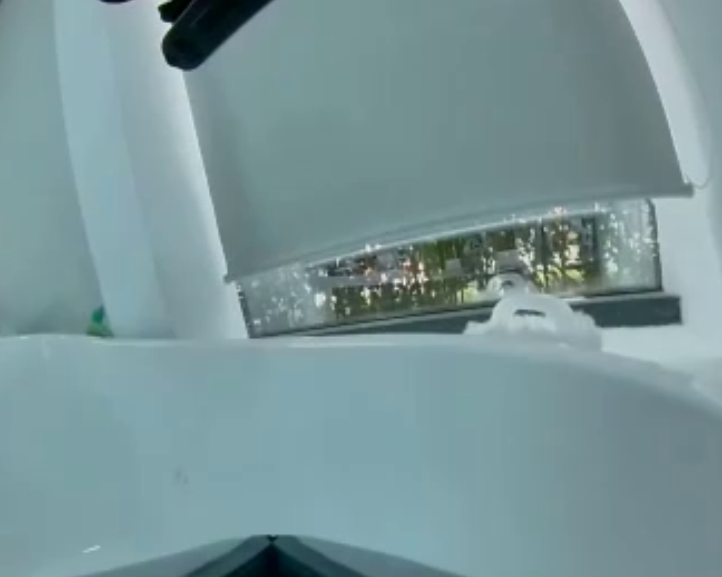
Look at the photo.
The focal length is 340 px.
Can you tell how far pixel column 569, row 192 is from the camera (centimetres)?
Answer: 41.4
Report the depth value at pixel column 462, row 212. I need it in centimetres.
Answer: 45.6
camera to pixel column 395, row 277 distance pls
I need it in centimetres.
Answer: 77.8
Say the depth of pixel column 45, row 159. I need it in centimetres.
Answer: 70.9
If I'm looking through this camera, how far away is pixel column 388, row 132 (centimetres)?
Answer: 48.0
